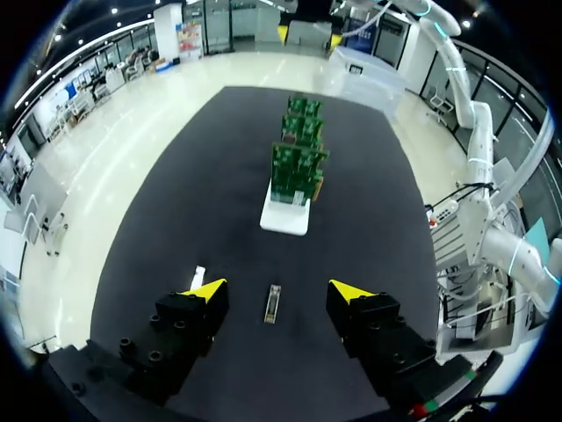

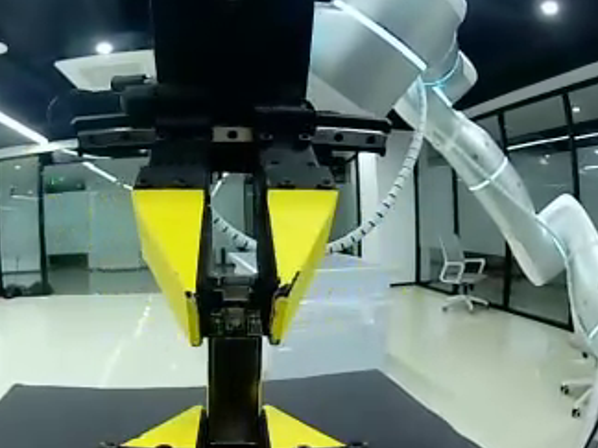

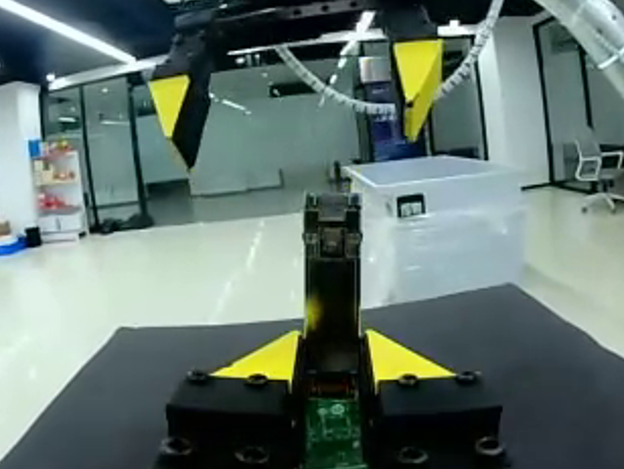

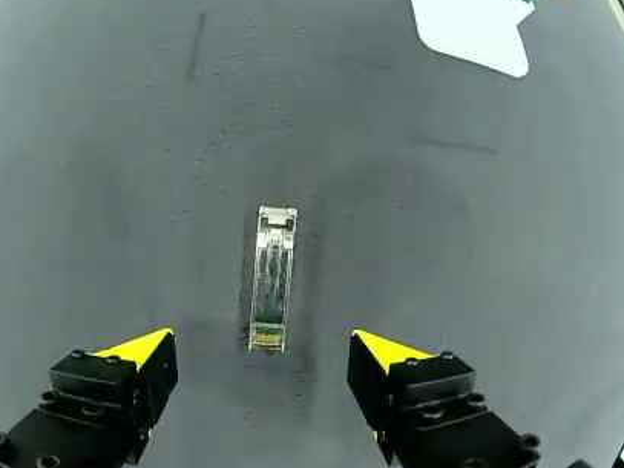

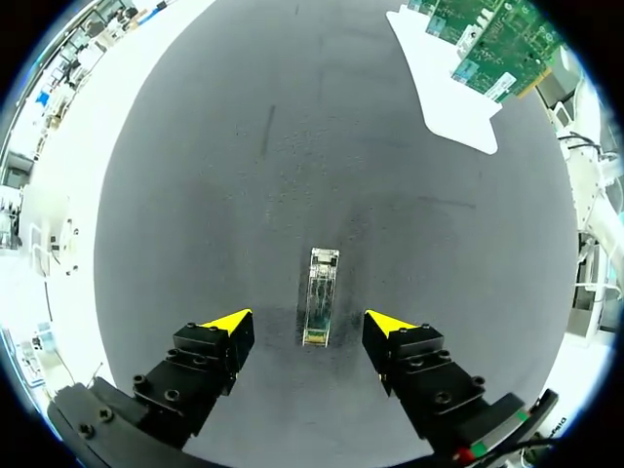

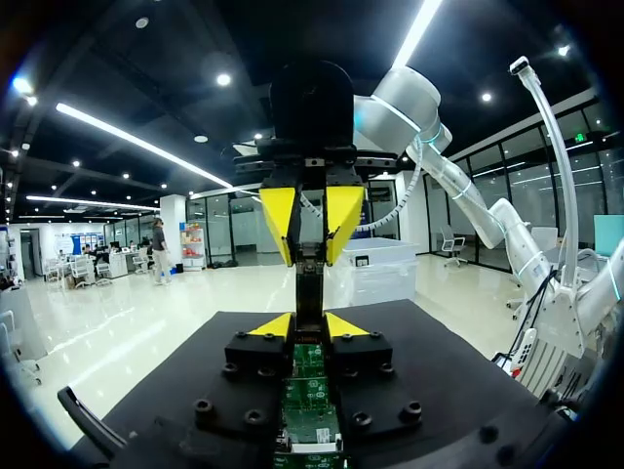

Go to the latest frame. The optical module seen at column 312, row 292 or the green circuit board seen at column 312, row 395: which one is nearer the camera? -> The optical module
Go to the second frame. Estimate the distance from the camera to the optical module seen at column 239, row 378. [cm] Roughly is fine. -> 11cm
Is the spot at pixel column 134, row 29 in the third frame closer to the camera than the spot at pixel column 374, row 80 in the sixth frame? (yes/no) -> No
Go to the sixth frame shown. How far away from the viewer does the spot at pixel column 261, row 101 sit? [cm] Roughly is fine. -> 226cm
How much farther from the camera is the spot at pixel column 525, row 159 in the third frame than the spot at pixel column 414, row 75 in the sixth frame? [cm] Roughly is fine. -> 473cm
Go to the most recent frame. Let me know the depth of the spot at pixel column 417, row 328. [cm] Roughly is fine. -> 45cm
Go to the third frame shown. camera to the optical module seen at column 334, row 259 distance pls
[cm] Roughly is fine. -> 12cm
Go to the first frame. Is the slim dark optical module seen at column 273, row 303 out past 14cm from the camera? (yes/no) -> Yes
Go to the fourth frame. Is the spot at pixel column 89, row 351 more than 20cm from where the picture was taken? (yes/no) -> No
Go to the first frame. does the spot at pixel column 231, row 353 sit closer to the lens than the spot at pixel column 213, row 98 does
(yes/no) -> Yes
